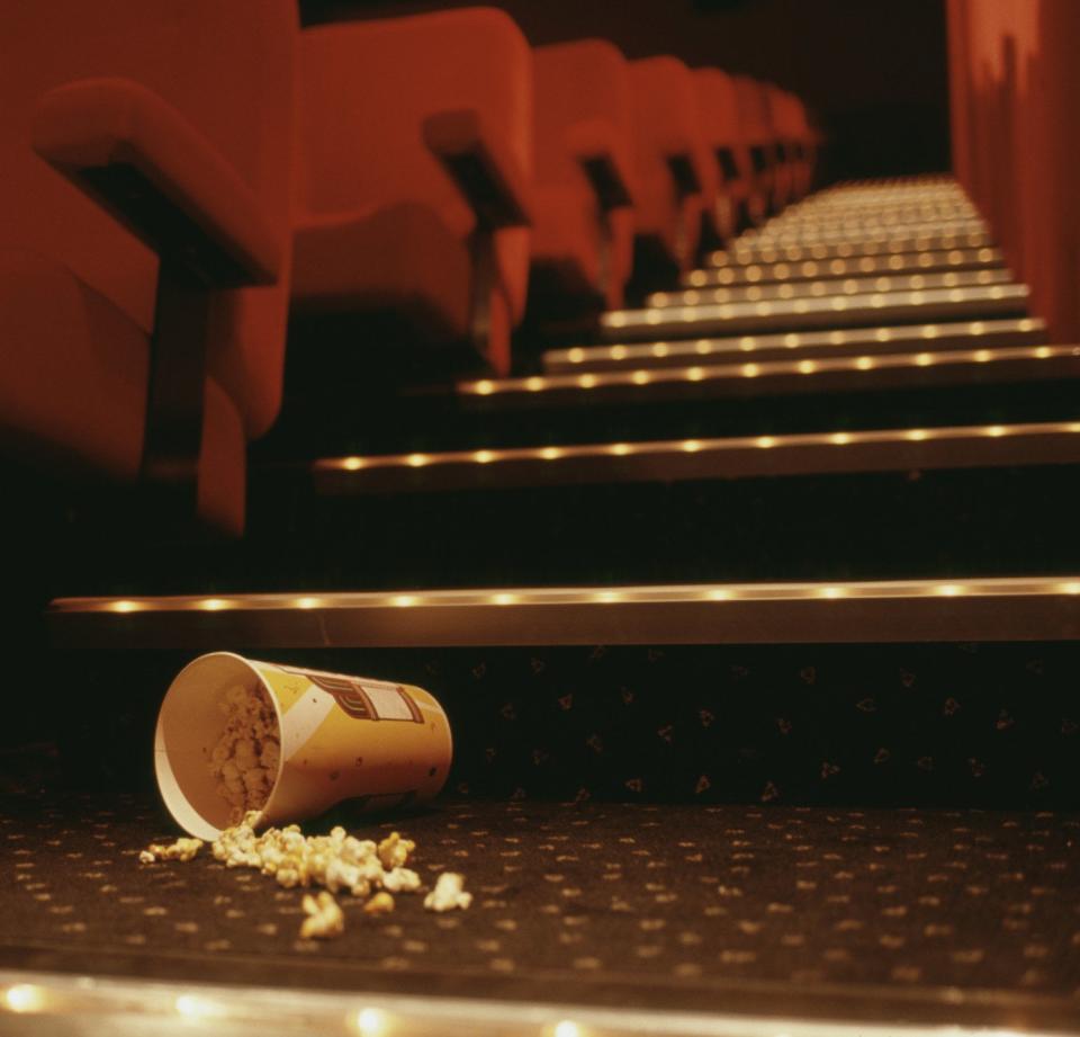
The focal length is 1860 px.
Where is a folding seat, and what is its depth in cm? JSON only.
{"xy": [412, 184], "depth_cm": 365.1}
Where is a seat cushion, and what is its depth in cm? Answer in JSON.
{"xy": [385, 266], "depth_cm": 313.0}
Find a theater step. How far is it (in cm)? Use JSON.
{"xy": [799, 345], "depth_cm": 332.8}
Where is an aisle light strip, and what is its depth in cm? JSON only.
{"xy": [794, 341], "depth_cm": 336.6}
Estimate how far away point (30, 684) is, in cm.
275.6
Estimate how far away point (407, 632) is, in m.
2.282
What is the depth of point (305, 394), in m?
3.299
